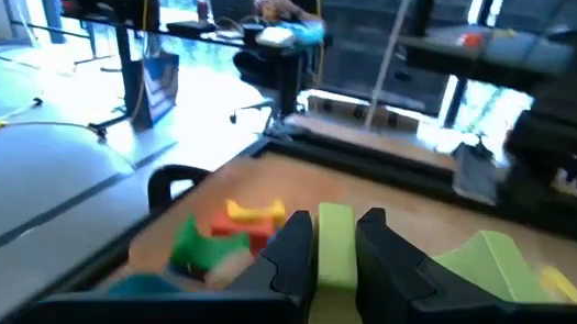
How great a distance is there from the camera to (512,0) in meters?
2.643

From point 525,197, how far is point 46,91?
139.63 inches

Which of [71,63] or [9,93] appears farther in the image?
[71,63]

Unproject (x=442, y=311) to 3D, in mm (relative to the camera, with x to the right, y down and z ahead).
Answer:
(22, 21, 50)

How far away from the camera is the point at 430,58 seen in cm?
80.0

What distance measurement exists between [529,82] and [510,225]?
0.395 meters

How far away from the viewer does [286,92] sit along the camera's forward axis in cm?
200.4

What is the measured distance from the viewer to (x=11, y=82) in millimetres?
3094

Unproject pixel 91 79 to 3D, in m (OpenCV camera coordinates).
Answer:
(-1.890, -0.790, 3.402)

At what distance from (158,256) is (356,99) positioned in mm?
3105

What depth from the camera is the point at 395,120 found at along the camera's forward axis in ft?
9.855

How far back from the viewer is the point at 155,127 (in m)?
2.614

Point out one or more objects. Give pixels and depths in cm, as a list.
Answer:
- light green block (334, 246): 8.8 cm

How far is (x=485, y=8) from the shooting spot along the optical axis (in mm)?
2721

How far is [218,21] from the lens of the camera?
7.009 ft

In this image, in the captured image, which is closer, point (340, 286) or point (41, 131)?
point (340, 286)

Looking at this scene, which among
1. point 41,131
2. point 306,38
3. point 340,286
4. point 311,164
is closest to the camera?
point 340,286

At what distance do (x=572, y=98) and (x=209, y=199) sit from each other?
0.416 metres
